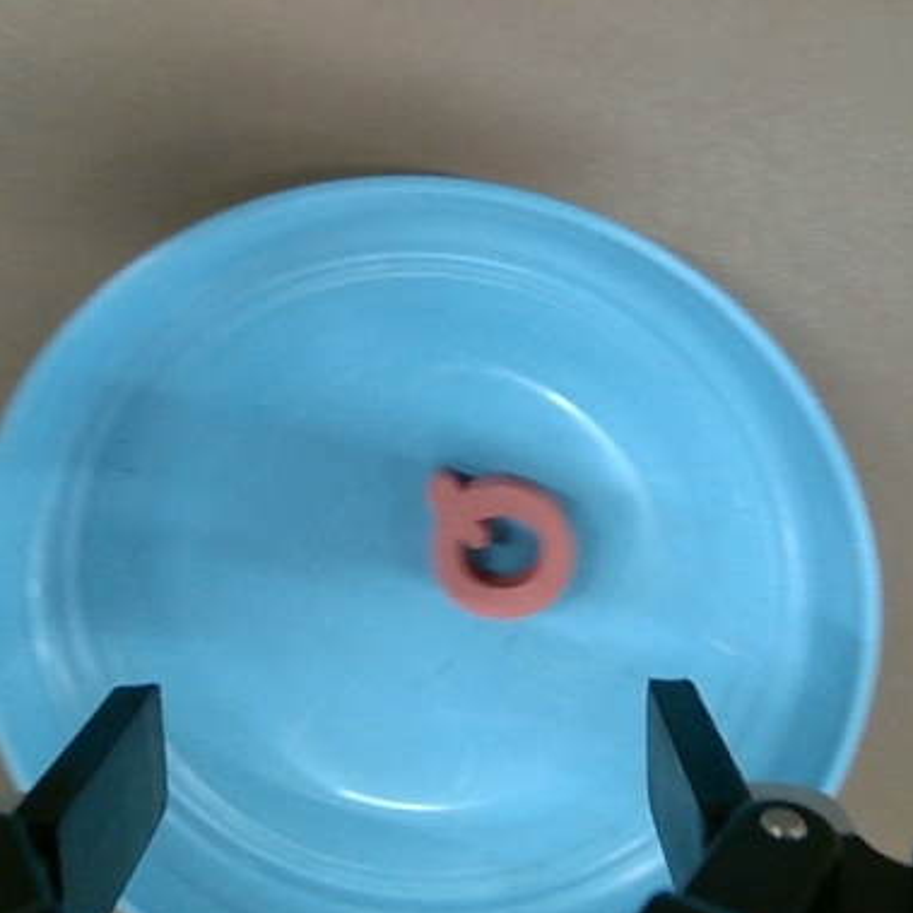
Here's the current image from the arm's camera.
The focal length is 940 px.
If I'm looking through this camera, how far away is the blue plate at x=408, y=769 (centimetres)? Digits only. 22.6
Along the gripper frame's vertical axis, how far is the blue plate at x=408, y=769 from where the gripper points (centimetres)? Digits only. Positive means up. -4.5
